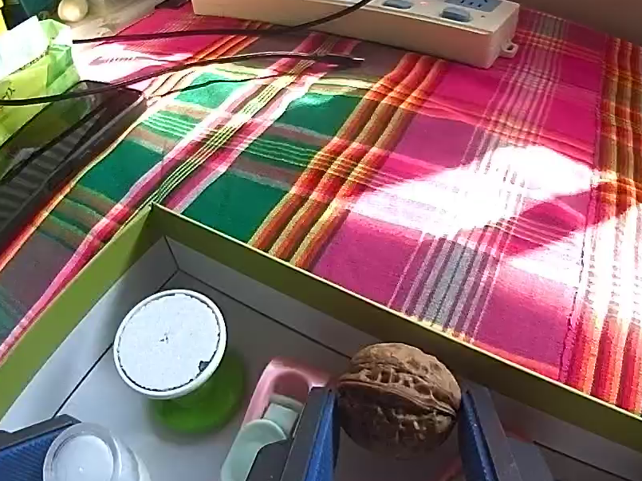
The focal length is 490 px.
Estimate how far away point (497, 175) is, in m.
0.215
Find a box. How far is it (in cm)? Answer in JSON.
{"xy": [478, 363], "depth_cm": 12.7}
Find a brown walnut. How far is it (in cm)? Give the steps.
Location: (398, 400)
Endpoints: (337, 397), (459, 403)
Apparent span = sqrt((459 - 337)^2 + (403 - 397)^2) = 122 px
Actual span: about 2.9 cm
Depth = focal length * actual span / apparent span = 490 * 2.9 / 122 = 11.6 cm
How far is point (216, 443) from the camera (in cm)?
13.6
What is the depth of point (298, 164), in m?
0.215
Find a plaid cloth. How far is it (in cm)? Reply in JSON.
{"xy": [517, 159], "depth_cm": 22.2}
